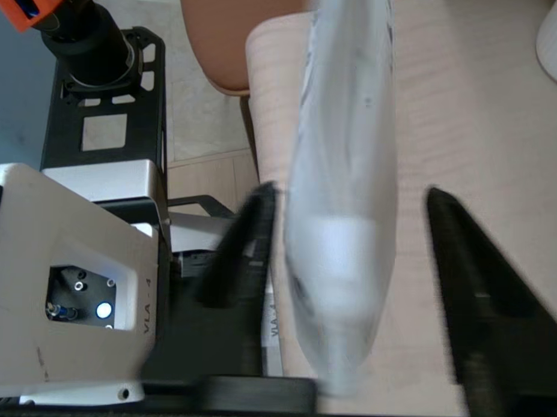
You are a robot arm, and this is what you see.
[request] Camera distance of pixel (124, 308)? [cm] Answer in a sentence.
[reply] It's roughly 43.0 centimetres from the lens.
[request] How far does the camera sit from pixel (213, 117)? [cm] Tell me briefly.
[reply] 134.3 centimetres.
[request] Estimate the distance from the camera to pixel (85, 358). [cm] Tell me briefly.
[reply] About 32.6 centimetres.
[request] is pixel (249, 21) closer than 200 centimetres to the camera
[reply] yep
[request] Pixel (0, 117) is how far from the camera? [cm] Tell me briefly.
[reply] Close to 99.9 centimetres.
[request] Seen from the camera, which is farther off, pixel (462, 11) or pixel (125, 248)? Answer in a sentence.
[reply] My answer is pixel (125, 248).
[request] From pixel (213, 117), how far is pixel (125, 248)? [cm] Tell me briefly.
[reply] Just about 98.9 centimetres.
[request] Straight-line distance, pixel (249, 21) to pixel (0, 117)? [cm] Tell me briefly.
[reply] Approximately 66.3 centimetres.
